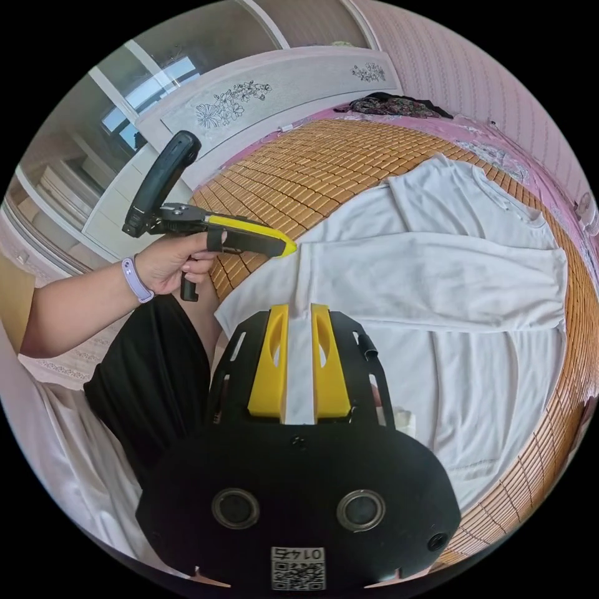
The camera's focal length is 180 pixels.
(1) What's the distance from my viewpoint to the spot at x=448, y=276?
Solution: ~16.0 centimeters.
(2) The spot at x=214, y=350 — depth?
Solution: ~28.5 centimeters.
(3) the camera and the spot at x=355, y=455 less than 2 centimeters apart? Reply YES or NO.
Solution: NO.
(4) is the spot at x=310, y=260 behind the spot at x=161, y=272 depth-wise
Reply YES or NO.
Solution: YES.
(5) I need to know which of the spot at x=362, y=452 and the spot at x=258, y=181 is farther from the camera.
Solution: The spot at x=258, y=181.
(6) The spot at x=355, y=455 to the spot at x=161, y=272, how far?
Solution: ~23.8 centimeters.
